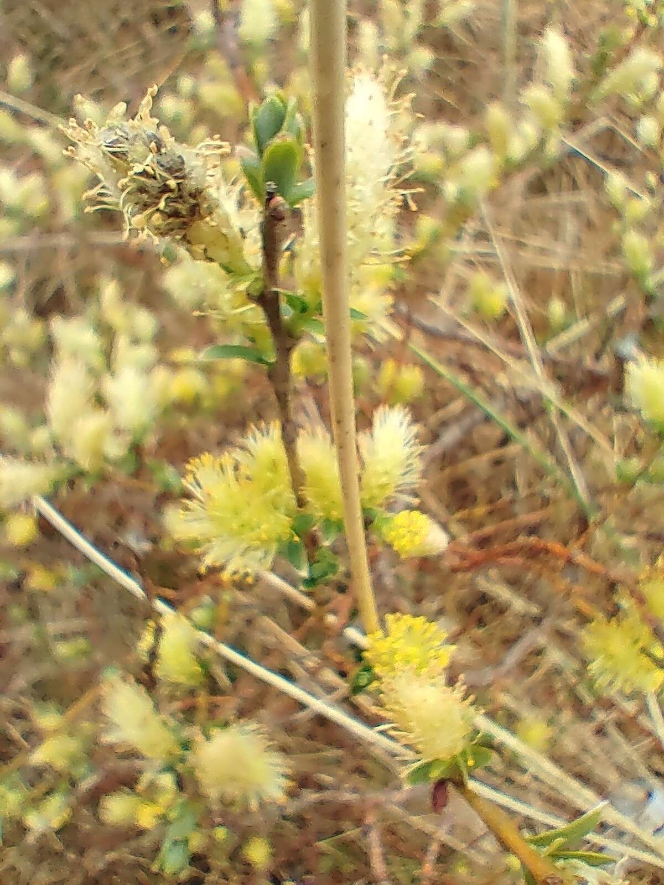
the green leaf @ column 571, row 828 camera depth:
198 mm
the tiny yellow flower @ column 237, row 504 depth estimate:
218 mm
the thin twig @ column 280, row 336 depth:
188 mm
